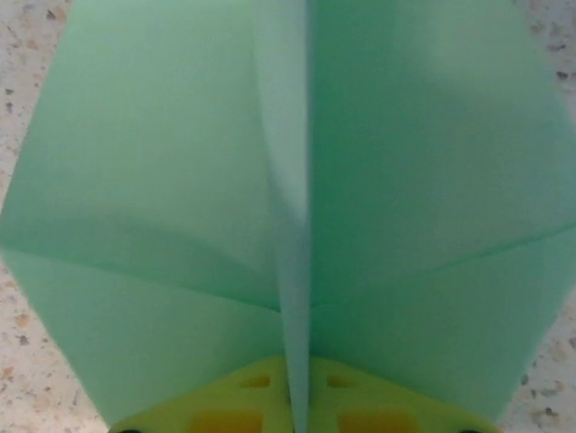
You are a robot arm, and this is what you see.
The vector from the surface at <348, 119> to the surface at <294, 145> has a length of 1.1 cm.
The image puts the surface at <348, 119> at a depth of 8.9 cm.
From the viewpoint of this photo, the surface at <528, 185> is 8.8 cm away.
